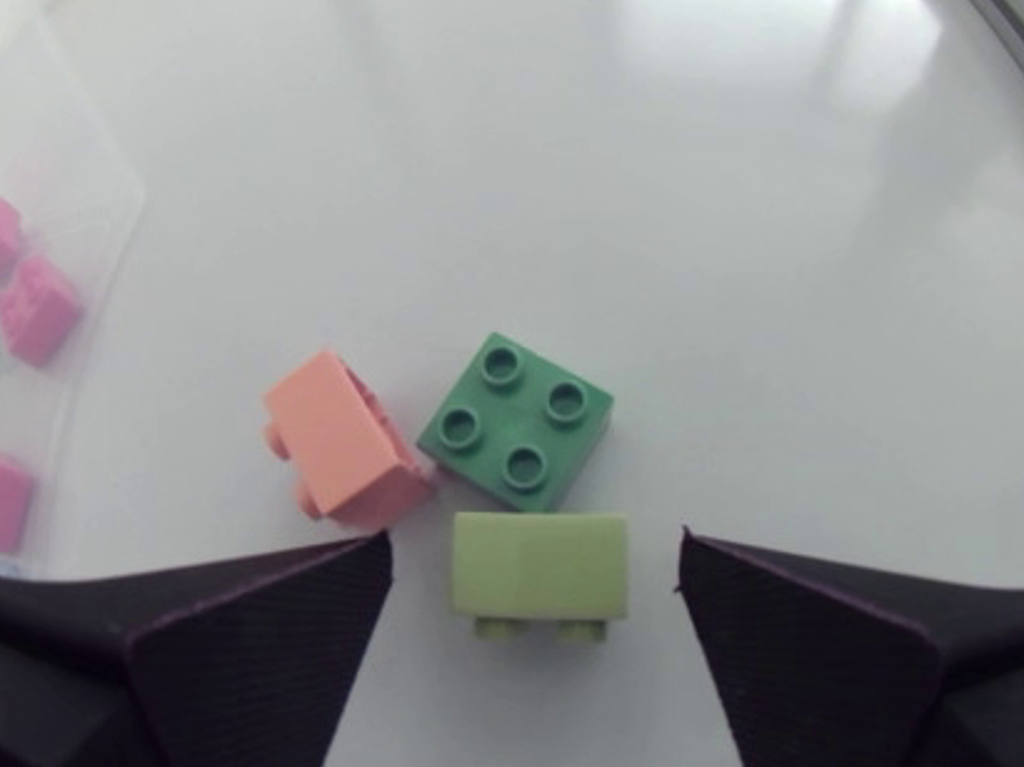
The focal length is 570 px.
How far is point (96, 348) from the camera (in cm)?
15.8
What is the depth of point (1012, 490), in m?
0.12
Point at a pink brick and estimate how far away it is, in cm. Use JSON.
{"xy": [48, 313], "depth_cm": 15.1}
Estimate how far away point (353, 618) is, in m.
0.09
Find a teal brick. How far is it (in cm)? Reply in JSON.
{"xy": [515, 430], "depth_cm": 11.8}
